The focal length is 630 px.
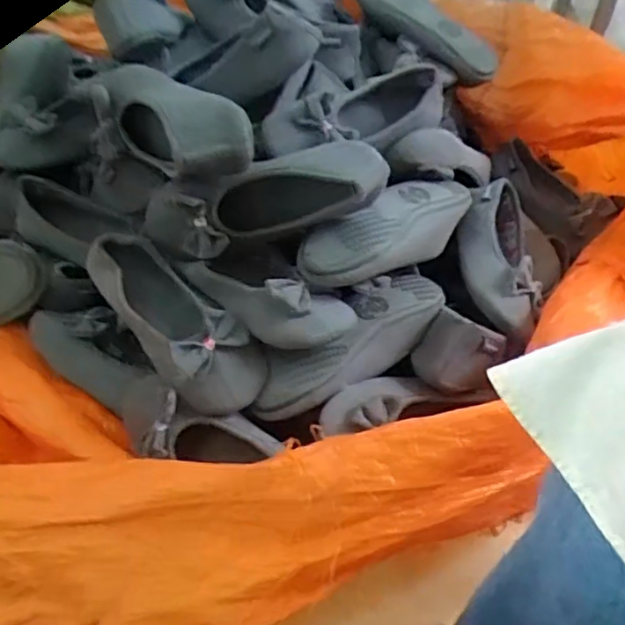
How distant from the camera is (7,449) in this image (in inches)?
25.73

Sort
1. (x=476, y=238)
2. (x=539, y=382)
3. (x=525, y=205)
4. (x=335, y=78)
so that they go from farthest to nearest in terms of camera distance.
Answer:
(x=525, y=205) > (x=335, y=78) > (x=476, y=238) > (x=539, y=382)

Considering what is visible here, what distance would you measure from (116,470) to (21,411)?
221mm

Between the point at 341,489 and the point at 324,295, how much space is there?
238mm

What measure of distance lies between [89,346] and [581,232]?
67.6 centimetres

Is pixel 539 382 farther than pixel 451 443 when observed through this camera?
No

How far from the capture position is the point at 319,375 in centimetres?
62.6

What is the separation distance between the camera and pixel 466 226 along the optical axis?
73.4cm

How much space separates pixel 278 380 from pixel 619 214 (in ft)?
1.793

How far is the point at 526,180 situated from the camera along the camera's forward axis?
0.933 m

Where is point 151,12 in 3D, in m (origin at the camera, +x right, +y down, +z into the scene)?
(-0.207, -0.387, 0.812)

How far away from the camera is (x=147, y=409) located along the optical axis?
625 millimetres

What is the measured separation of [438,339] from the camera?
24.84 inches

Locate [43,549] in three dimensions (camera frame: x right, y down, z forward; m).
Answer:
(-0.192, 0.169, 0.448)

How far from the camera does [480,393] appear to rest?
653mm

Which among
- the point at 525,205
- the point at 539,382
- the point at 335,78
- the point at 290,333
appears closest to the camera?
the point at 539,382

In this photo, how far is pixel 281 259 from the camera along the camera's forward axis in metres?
0.697

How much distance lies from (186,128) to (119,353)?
0.323 meters

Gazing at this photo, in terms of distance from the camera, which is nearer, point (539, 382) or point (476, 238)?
point (539, 382)

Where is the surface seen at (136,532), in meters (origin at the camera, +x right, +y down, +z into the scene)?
(-0.125, 0.156, 0.447)

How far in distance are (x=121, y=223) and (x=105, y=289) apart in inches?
5.02

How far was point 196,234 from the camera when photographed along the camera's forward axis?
63.7 cm
